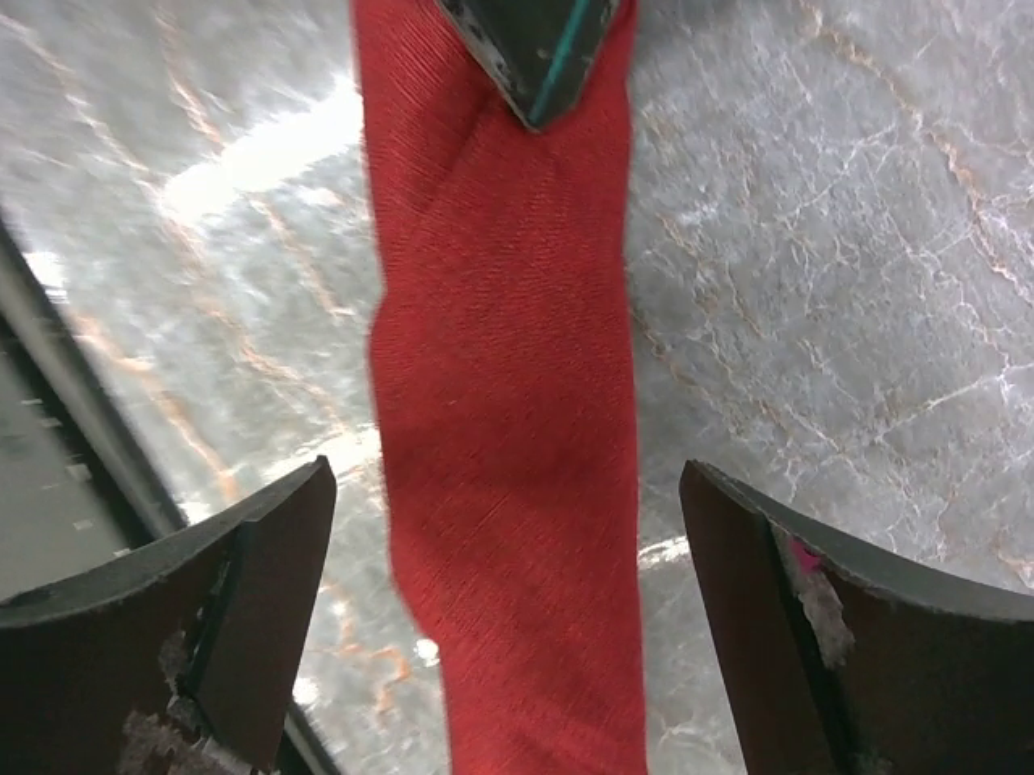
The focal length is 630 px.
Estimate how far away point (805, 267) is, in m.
0.174
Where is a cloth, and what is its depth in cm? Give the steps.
Location: (501, 347)
Edges: (376, 389), (633, 385)
Apparent size = √((633 − 376)² + (389 − 385)²) = 257 px
Physical size ≈ 6.6 cm
Distance from the camera = focal length × physical size ÷ apparent size = 630 × 6.6 ÷ 257 = 16.2 cm
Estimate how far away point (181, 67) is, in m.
0.164
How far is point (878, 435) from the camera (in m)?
0.187
